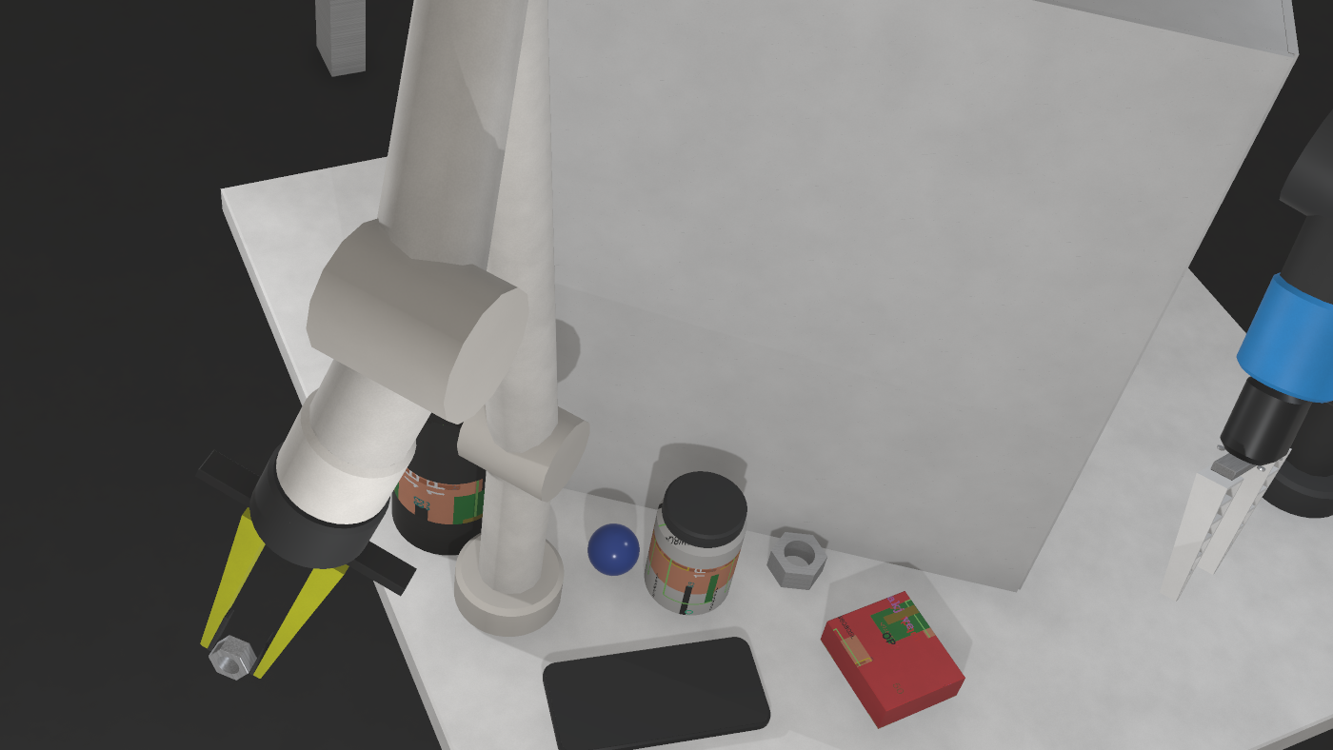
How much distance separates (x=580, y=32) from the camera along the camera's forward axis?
3.196ft

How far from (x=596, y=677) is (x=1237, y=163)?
0.561 m

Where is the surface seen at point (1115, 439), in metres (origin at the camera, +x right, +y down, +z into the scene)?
(0.389, 0.056, 1.412)

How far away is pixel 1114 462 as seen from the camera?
54.90 inches

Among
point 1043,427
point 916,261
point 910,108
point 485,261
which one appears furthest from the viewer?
point 1043,427

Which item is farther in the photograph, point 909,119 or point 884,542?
point 884,542

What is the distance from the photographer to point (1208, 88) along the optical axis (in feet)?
3.029

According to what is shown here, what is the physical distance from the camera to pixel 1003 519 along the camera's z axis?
4.025 ft

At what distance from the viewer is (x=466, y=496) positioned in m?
1.188

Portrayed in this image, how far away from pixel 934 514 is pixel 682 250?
0.309 m

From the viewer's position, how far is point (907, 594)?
4.177ft

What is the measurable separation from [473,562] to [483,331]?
23.13 inches

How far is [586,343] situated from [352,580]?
102.5cm

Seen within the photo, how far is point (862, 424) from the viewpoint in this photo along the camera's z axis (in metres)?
1.180

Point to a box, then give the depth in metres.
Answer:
(891, 659), 1.199 metres

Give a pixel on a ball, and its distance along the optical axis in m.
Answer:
(613, 549), 1.220 m

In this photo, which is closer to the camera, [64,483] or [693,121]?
[693,121]

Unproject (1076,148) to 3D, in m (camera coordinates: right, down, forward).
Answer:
(0.244, -0.135, 0.969)

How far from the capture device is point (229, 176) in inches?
100.54
